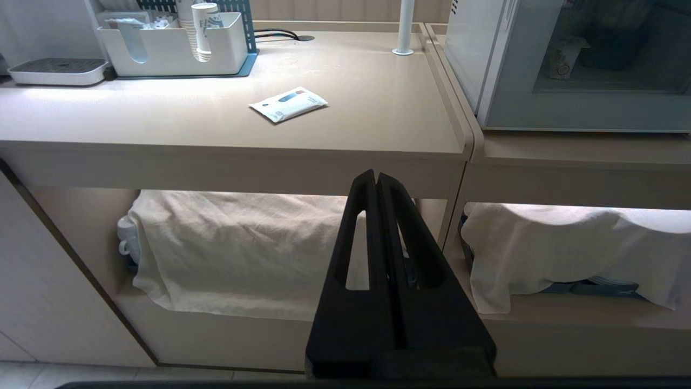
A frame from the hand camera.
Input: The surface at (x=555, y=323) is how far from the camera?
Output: Roughly 34.8 inches
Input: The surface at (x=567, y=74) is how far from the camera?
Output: Roughly 25.1 inches
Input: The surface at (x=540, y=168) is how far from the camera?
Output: Roughly 22.5 inches
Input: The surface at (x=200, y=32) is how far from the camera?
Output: Roughly 29.5 inches
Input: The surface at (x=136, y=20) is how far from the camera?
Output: Roughly 29.1 inches
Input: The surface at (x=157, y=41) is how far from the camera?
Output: Roughly 29.4 inches
